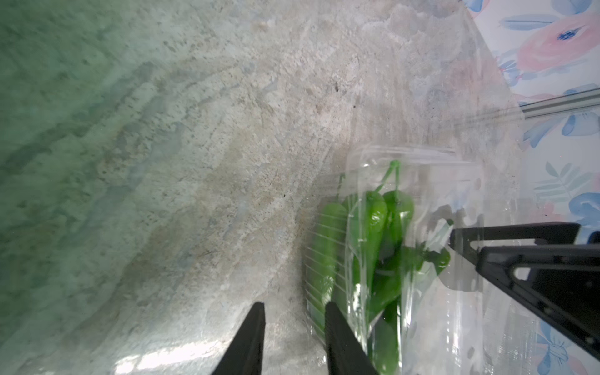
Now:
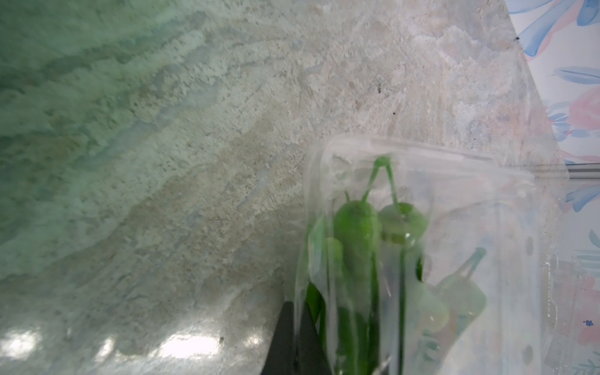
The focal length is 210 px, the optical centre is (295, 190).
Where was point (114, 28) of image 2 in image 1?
[63, 104]
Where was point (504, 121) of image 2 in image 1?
[459, 83]
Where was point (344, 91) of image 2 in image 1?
[303, 100]
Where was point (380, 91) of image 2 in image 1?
[337, 89]
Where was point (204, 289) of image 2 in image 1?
[209, 317]
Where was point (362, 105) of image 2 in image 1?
[322, 108]
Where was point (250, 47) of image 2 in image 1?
[204, 83]
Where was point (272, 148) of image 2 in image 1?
[245, 174]
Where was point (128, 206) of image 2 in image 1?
[121, 267]
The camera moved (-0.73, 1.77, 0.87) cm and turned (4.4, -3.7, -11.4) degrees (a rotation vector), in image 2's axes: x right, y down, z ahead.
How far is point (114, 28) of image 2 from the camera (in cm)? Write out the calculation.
Match in image 1: (63, 104)
Lens distortion: small, but non-square pixels can throw off triangulation
Depth by eye ≈ 8.2 cm
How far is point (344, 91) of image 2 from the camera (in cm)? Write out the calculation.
Match in image 1: (303, 100)
Lens distortion: small, but non-square pixels can throw off triangulation
Depth by eye ≈ 14.2 cm
